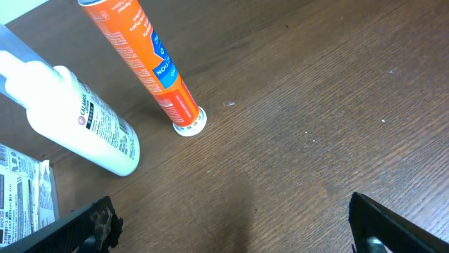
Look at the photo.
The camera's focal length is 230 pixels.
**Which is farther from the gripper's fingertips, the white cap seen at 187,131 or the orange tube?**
white cap

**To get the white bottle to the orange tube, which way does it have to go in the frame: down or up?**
up

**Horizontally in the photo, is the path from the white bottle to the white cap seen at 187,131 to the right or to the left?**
right

